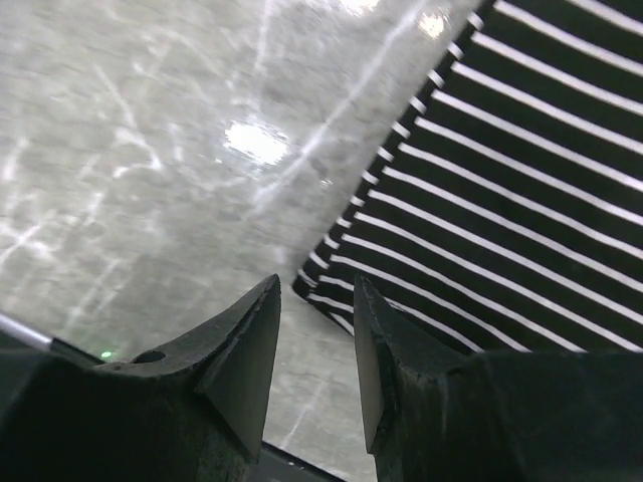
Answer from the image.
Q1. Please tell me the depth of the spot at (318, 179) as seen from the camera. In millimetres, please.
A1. 151 millimetres.

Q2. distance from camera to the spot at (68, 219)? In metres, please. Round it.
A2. 0.18 metres.

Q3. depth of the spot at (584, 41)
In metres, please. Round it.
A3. 0.12 metres.

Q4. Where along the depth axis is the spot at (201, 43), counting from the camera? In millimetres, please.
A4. 143 millimetres.

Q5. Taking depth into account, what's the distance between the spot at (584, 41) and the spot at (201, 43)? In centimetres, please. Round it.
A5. 13 centimetres.

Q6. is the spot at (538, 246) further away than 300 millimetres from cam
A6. No.

